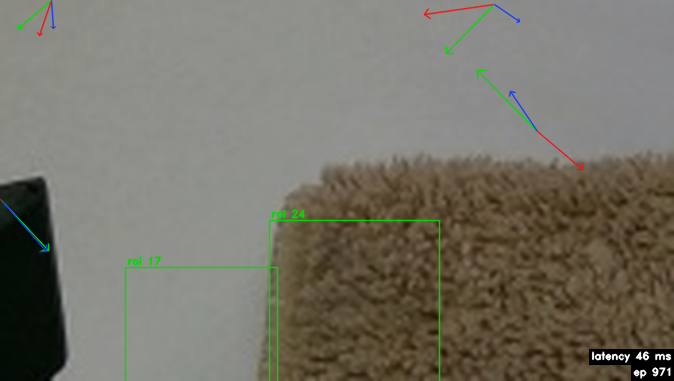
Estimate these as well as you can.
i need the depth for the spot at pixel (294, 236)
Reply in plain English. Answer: Somewhere near 0.155 metres.
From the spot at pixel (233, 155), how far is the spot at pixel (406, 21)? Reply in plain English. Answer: Approximately 0.049 metres.
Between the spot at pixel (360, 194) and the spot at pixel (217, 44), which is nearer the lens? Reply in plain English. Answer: I'd say the spot at pixel (360, 194).
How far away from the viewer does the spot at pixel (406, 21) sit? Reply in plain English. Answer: I'd estimate 0.187 metres.
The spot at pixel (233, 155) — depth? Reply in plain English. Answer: Approximately 0.178 metres.
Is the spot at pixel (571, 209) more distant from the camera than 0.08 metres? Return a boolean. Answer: True
